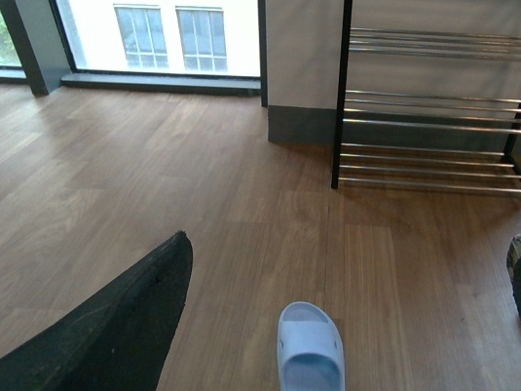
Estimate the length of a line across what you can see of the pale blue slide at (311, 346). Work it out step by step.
Physical span: about 9.5 cm
Opposite edges: (278, 346), (342, 346)
Span in pixels = 342 - 278 = 64 px
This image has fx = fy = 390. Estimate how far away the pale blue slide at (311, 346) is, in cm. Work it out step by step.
Depth = focal length * physical span / span in pixels = 390 * 9.5 / 64 = 57.9 cm
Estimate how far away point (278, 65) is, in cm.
105.2
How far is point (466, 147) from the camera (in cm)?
117.0
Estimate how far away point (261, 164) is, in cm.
109.0
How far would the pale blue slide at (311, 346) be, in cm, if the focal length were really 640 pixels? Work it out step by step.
Depth = focal length * physical span / span in pixels = 640 * 9.5 / 64 = 95.0 cm
